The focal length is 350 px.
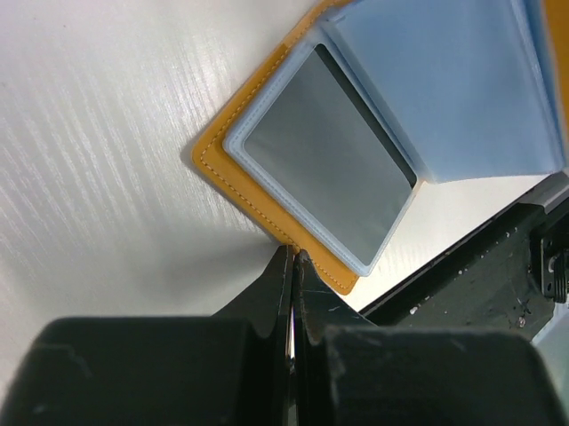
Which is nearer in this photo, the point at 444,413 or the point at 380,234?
the point at 444,413

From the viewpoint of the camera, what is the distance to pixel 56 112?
0.10 metres

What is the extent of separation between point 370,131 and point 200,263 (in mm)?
89

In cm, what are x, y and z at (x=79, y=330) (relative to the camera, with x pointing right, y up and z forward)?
(-2.0, -1.1, 3.3)

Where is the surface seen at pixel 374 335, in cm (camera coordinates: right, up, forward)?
(0.8, -1.2, 3.3)

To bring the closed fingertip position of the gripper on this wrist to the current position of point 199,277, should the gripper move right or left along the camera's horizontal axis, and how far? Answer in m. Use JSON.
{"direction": "left", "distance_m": 0.036}

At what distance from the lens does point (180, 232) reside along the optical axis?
12.7 cm

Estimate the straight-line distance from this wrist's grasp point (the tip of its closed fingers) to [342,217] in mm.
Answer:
28

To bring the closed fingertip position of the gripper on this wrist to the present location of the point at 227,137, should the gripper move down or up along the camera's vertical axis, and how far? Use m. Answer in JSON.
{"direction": "up", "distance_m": 0.046}

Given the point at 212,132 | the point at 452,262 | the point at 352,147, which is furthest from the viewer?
the point at 452,262

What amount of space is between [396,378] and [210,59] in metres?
0.12

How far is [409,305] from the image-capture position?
207 millimetres

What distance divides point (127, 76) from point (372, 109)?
9.5 centimetres

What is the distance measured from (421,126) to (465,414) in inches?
5.37

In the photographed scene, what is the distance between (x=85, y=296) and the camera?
0.12m

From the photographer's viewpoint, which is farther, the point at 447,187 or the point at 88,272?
the point at 447,187

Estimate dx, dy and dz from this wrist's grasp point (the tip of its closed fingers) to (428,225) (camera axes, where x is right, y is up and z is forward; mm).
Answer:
(79, 12, 50)

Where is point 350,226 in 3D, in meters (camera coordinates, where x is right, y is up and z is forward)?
(0.027, -0.006, 0.152)

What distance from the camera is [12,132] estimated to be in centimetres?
9.7

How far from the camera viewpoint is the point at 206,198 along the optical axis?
0.13 metres

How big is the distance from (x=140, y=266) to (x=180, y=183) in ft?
0.11

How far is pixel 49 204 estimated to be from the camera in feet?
0.34

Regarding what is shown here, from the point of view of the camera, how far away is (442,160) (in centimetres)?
15.5

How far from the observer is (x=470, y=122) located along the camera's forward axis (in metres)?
0.14

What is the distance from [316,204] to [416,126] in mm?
55

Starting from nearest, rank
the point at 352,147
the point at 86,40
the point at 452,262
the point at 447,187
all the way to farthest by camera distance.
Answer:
the point at 86,40 → the point at 352,147 → the point at 447,187 → the point at 452,262

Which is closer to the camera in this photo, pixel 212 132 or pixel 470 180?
pixel 212 132
